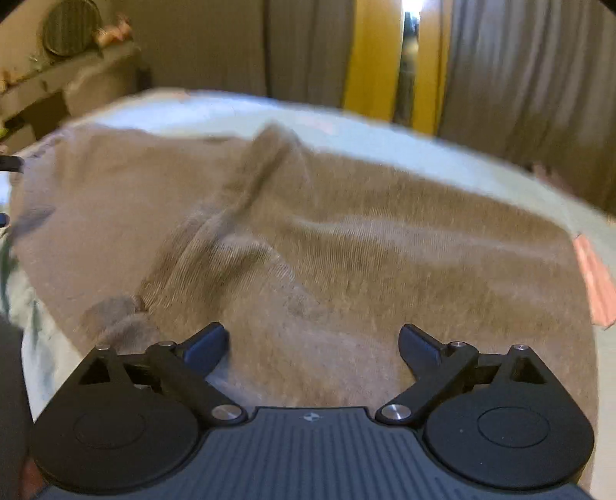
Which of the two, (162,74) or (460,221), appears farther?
(162,74)

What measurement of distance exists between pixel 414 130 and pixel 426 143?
67.4 cm

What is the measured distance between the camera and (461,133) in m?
0.924

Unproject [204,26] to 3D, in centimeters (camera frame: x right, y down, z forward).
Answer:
(-50.1, -108.2, 101.0)

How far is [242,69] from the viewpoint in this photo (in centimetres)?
108.8

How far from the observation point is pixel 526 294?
5.17 inches

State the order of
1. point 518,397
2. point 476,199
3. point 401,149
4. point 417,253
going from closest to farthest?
point 518,397, point 417,253, point 476,199, point 401,149

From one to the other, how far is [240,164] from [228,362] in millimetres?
148

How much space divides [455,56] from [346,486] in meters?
1.173

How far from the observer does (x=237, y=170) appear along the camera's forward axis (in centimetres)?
21.1

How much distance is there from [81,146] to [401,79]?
1010mm

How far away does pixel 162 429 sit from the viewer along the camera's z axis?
4.6 cm

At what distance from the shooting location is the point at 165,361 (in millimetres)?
75

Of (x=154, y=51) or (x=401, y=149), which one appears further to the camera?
(x=154, y=51)

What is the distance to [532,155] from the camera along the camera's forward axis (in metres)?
0.818

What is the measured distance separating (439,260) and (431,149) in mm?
257

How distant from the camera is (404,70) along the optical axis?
85.5 cm

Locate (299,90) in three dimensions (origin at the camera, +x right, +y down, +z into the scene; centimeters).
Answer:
(-3.6, -65.8, 105.9)

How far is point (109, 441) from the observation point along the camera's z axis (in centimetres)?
3.8

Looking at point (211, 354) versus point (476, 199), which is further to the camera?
point (476, 199)

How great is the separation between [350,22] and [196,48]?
30.84 inches

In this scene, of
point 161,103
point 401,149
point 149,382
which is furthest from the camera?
point 161,103

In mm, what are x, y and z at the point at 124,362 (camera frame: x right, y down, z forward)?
(-60, 36, 75)
